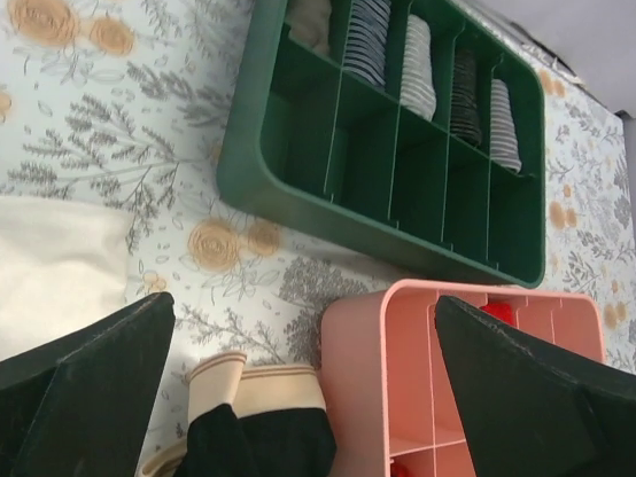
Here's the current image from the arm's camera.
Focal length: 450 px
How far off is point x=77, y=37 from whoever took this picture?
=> It's roughly 29.4 centimeters from the lens.
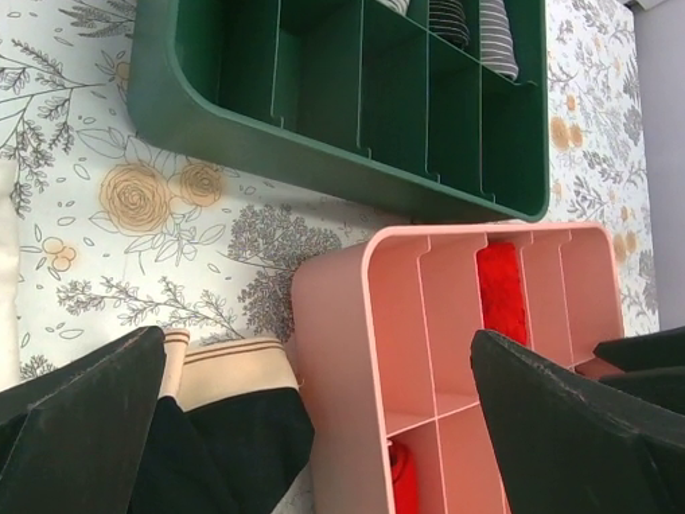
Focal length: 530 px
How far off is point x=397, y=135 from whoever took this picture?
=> It's roughly 36.8 centimeters from the lens.
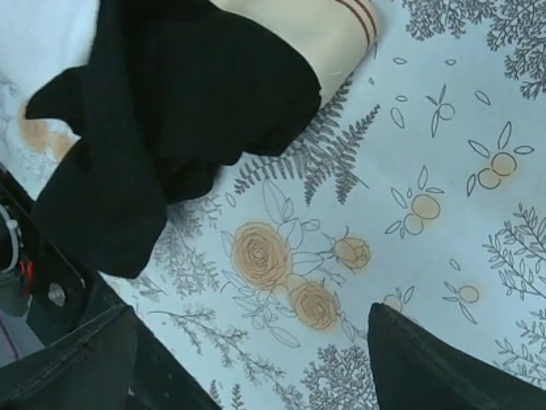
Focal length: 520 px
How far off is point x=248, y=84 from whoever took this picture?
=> It's roughly 21.5 centimeters from the lens.
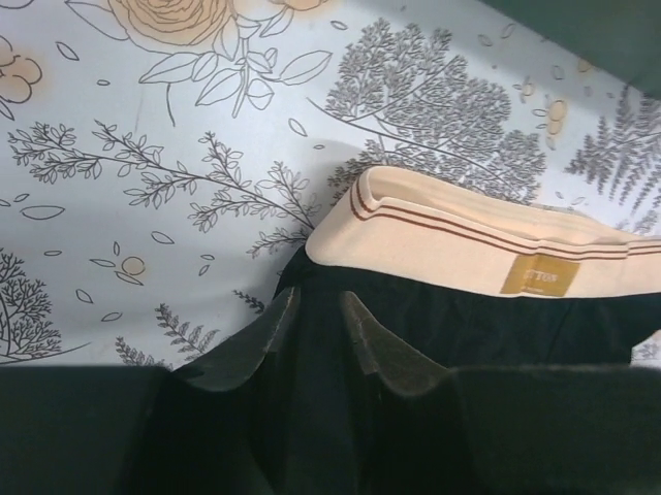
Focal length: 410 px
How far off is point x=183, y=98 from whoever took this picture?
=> It's roughly 12.8 centimeters from the lens.
